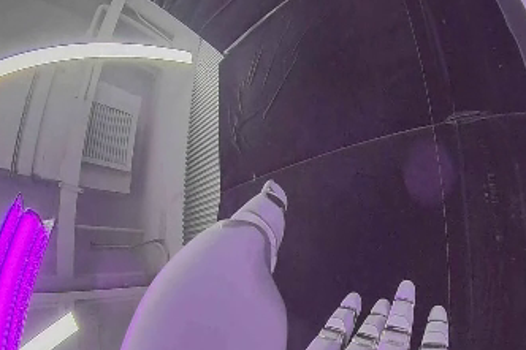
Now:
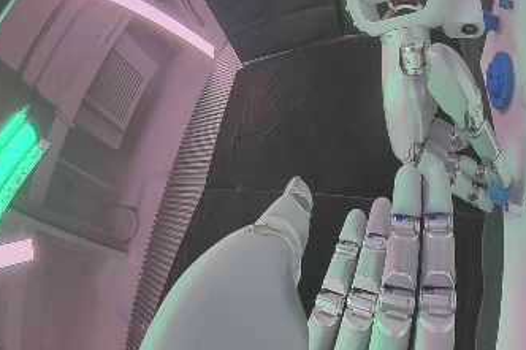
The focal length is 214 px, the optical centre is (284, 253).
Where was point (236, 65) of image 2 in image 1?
[217, 58]
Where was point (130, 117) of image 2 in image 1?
[132, 157]
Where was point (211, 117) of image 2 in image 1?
[208, 121]
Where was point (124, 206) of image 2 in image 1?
[150, 241]
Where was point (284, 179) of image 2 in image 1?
[299, 149]
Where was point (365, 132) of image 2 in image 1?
[370, 65]
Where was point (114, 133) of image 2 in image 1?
[121, 178]
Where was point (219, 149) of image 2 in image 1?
[224, 147]
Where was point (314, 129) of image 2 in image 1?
[315, 84]
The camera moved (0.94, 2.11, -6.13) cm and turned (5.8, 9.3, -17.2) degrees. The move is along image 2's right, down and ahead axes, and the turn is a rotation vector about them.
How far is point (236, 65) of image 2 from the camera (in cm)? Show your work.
In image 1: (217, 58)
Lens distortion: too large to triangulate
Estimated depth ~ 136.9 cm
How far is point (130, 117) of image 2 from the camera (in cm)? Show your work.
In image 1: (132, 157)
Lens distortion: too large to triangulate
Estimated depth ~ 177.0 cm
